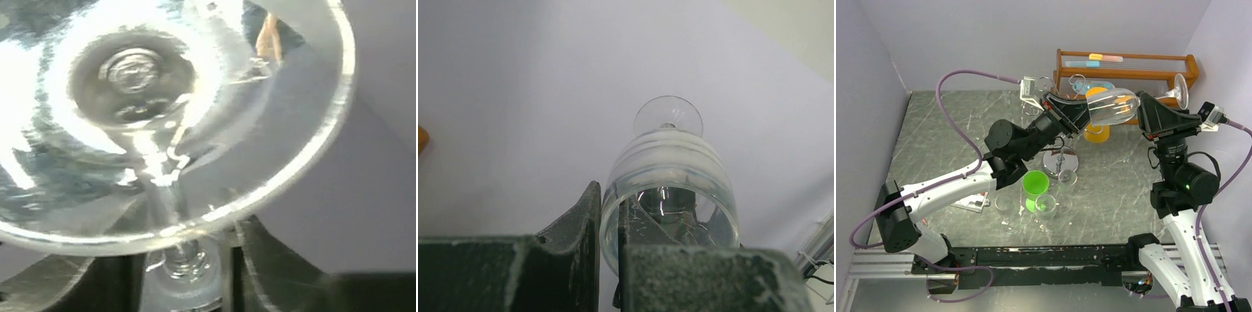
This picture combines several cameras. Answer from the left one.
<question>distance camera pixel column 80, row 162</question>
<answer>Approx. 9.9 cm.</answer>
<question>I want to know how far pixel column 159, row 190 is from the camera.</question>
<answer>Approx. 9.4 cm.</answer>
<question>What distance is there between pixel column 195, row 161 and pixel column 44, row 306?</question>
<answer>Approx. 4.0 cm.</answer>
